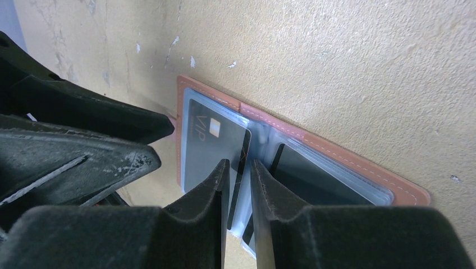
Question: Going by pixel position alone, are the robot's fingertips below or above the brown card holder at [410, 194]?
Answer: Above.

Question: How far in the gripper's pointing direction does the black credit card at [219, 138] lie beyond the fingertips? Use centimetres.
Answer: 1.6

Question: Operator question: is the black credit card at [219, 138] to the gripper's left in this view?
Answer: Yes.

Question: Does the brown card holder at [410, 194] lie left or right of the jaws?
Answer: right

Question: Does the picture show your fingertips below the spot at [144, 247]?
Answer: No.

